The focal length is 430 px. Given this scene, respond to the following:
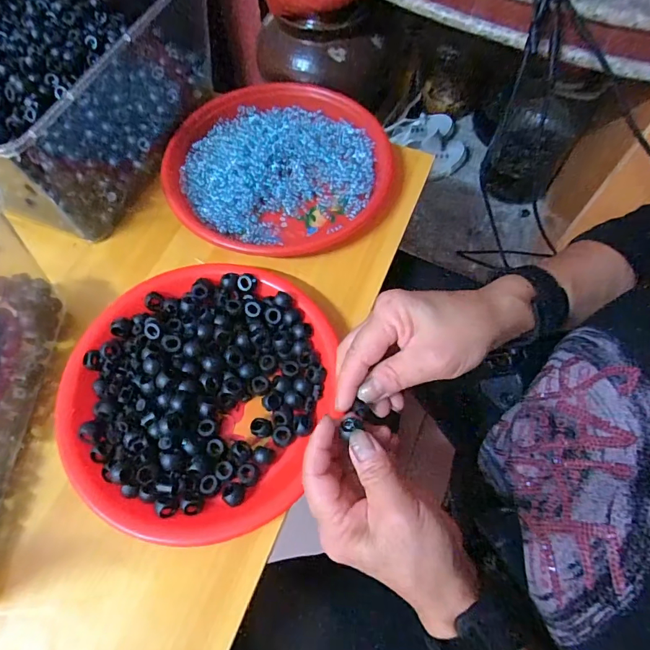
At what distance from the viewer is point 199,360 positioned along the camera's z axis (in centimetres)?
35.3

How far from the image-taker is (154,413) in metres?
0.34

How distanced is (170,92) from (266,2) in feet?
1.95

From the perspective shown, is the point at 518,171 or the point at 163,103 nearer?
the point at 163,103

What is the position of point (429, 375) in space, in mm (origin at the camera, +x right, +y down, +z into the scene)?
(64, 31, 268)

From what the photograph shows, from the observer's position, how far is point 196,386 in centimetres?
34.8

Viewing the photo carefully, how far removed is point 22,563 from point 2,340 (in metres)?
0.18

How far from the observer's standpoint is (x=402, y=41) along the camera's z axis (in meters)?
0.95

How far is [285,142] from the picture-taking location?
0.48 meters

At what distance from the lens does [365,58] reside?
98.3 cm

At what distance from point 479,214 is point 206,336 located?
2.649ft

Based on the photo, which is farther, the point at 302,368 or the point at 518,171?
the point at 518,171

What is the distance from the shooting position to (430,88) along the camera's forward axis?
1.11m

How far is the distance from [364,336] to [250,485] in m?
0.15

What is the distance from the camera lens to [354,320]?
1.347ft

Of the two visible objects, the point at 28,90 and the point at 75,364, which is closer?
the point at 75,364

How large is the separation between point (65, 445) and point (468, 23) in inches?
25.73

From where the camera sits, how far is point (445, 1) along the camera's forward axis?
1.809ft

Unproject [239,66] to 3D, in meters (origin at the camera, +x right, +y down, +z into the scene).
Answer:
(-0.230, -0.695, 1.156)

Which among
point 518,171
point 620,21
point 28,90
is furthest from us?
point 518,171

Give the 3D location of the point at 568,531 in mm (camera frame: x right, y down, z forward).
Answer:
(121, 103, 217)

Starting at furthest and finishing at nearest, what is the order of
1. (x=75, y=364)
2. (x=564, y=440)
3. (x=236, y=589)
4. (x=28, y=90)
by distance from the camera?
1. (x=28, y=90)
2. (x=75, y=364)
3. (x=236, y=589)
4. (x=564, y=440)

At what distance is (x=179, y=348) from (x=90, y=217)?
0.645ft
